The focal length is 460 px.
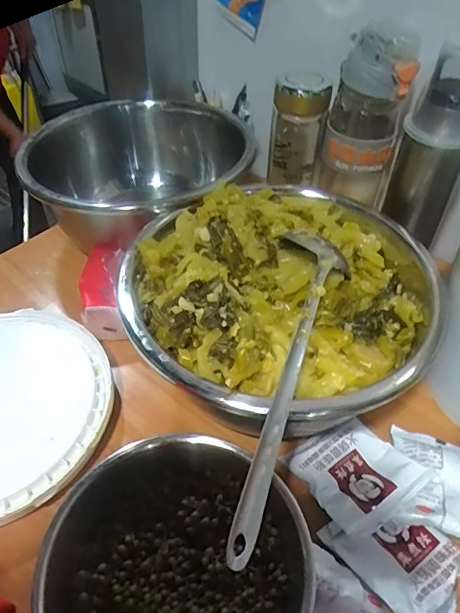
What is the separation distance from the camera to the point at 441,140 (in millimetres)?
413

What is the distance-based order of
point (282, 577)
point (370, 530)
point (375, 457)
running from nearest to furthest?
point (282, 577), point (370, 530), point (375, 457)

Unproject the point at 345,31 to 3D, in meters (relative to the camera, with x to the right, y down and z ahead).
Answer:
(0.122, -0.290, 0.482)

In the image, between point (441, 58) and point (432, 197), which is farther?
point (432, 197)

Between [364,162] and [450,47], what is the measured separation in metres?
0.133

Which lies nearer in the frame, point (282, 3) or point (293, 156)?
point (282, 3)

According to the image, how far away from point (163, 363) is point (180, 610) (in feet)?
0.506

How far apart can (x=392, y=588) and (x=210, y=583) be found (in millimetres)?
121

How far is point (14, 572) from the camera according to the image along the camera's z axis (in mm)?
329

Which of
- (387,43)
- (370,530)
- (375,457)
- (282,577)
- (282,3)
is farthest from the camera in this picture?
(282,3)

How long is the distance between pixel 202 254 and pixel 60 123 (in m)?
0.403

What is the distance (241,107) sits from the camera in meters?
0.594

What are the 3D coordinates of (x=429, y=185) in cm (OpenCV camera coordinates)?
(19.4, -11.8, 44.4)

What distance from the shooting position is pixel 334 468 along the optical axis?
363 mm

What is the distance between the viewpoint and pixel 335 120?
51.1 centimetres

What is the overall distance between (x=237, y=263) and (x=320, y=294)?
7.3cm

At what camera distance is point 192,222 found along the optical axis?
15.85 inches

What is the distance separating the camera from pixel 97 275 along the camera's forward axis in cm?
46.5

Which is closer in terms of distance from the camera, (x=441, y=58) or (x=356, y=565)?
(x=356, y=565)

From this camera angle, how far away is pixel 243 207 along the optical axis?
0.416 m

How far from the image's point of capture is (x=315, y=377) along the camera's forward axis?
325 millimetres

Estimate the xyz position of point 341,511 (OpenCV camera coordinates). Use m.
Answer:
(0.084, 0.153, 0.341)
